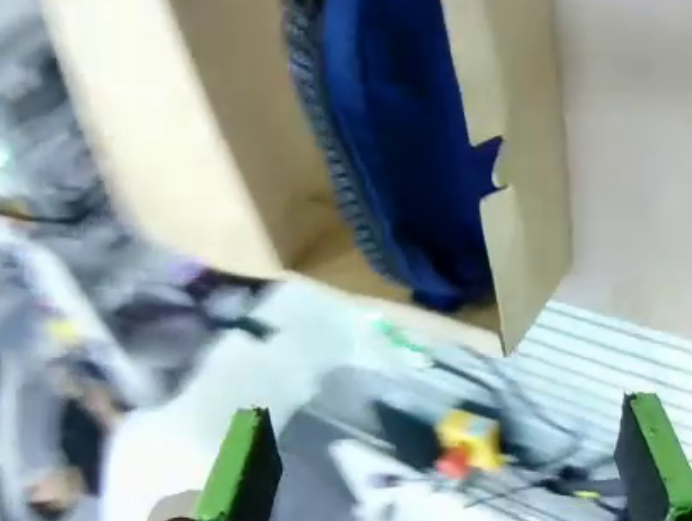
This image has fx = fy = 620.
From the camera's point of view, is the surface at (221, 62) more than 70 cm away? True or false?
false
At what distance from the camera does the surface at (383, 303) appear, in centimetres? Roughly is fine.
From where the picture was taken, the surface at (383, 303) is about 39 cm away.
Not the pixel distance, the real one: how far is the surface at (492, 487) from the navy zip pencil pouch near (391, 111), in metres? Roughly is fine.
Going straight from the surface at (492, 487) to the navy zip pencil pouch near (391, 111) covers 0.74 m.
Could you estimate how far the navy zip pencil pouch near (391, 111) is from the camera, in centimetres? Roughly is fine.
The range from the camera to the navy zip pencil pouch near (391, 111) is 29 cm.
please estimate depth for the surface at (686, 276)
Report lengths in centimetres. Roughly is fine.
The distance between the lens and the surface at (686, 276) is 31 cm.
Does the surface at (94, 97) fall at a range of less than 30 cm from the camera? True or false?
false
